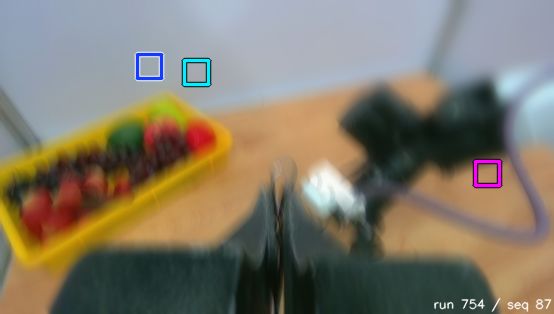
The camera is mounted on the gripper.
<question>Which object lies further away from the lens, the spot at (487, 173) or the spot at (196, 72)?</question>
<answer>spot at (196, 72)</answer>
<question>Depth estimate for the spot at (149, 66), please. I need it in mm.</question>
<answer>650</answer>
